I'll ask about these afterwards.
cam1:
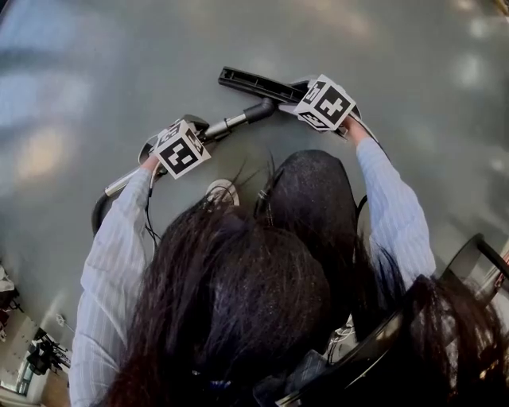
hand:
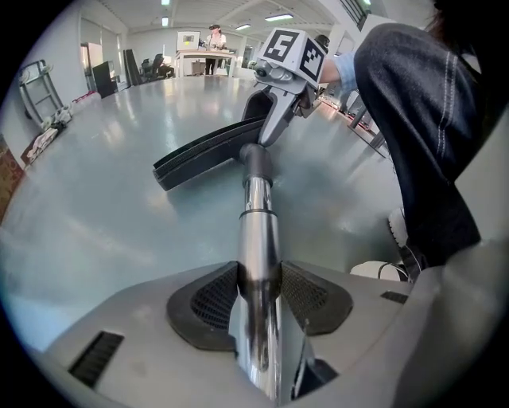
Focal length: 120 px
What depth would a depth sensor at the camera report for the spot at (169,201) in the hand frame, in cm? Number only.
17.3
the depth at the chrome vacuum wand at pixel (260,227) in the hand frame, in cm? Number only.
11.1
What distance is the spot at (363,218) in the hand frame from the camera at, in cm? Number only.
25.8
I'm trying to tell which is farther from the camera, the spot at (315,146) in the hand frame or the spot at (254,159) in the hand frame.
spot at (315,146) in the hand frame
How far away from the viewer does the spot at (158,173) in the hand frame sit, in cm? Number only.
14.5
